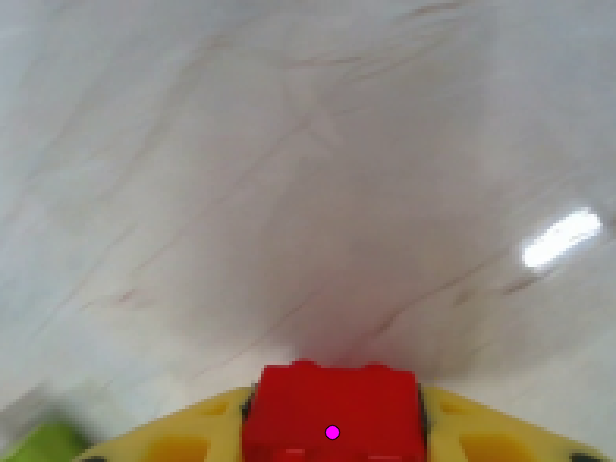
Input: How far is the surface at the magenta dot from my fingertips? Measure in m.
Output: Estimated at 0.021 m.
